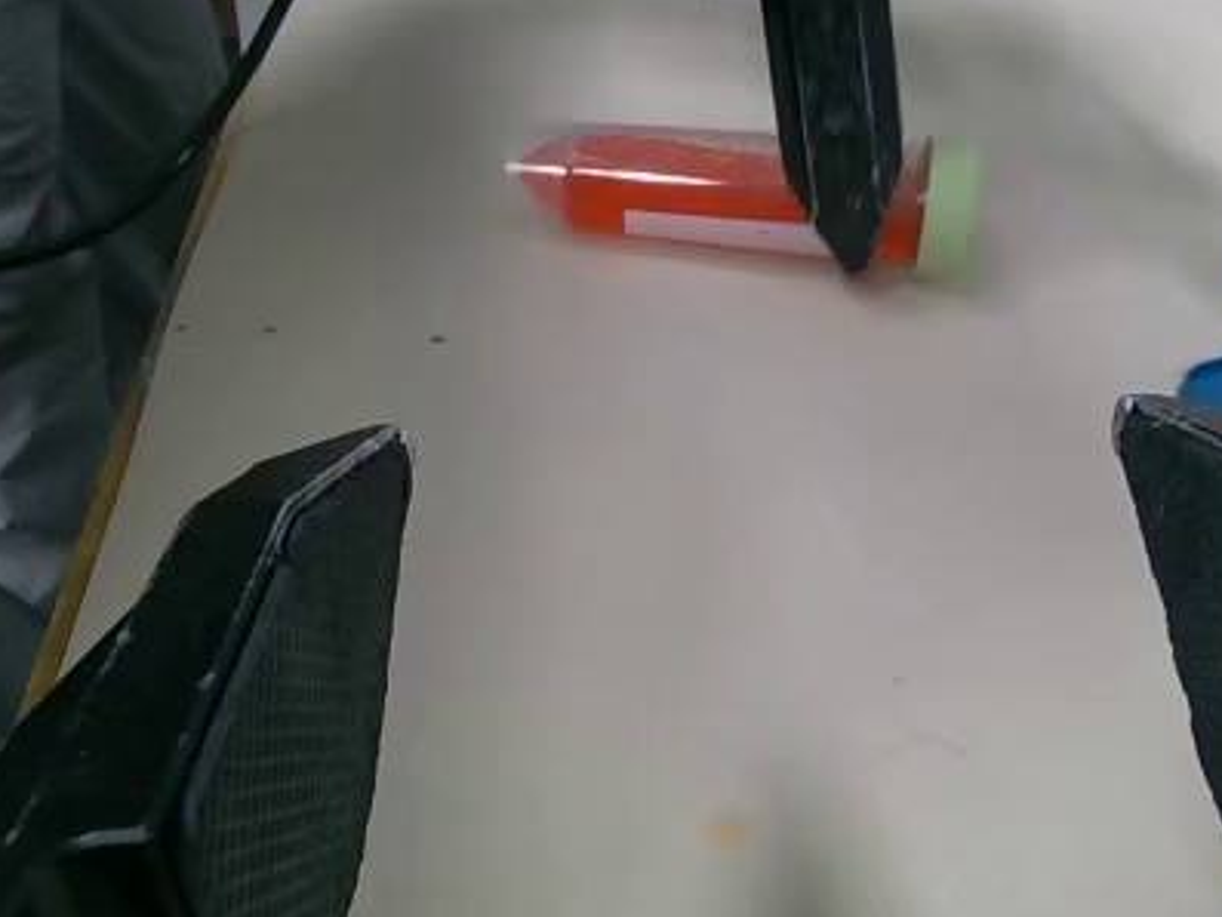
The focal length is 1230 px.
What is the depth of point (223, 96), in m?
0.338
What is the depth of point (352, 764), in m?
0.080
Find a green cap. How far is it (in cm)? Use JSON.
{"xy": [949, 241], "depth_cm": 28.3}
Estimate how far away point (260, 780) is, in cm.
6.5
